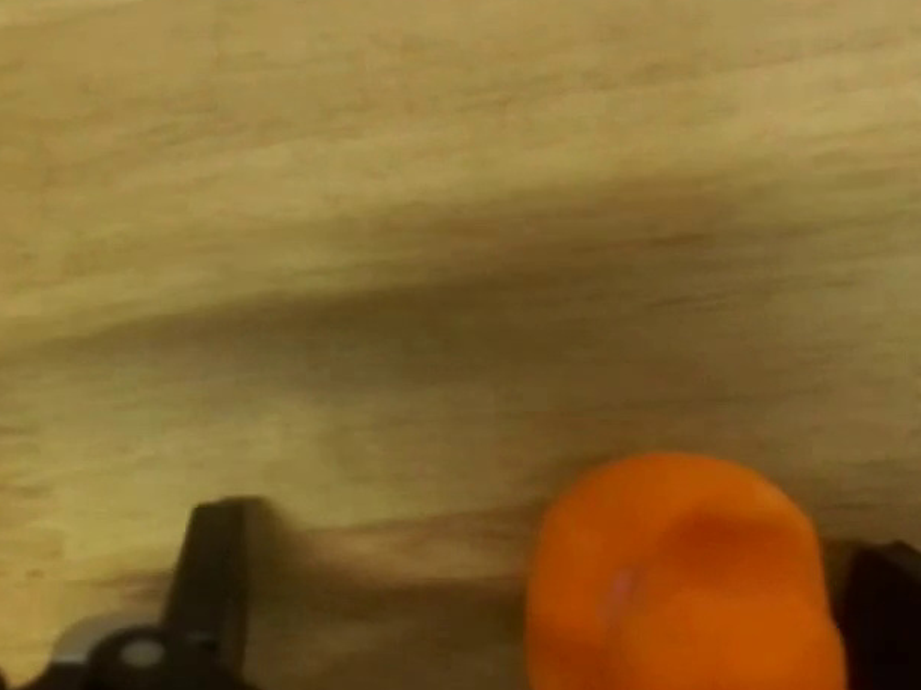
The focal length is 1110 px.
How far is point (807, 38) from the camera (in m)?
0.141
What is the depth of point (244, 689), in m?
0.108
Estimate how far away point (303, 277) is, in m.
0.154
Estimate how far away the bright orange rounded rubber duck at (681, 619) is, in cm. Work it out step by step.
Actual size ≈ 3.5 cm
Opposite edges: (528, 619), (832, 619)
Size in pixels = 832 - 528 = 304 px
Distance from the camera = focal length * actual size / size in pixels = 1110 * 3.5 / 304 = 12.8 cm
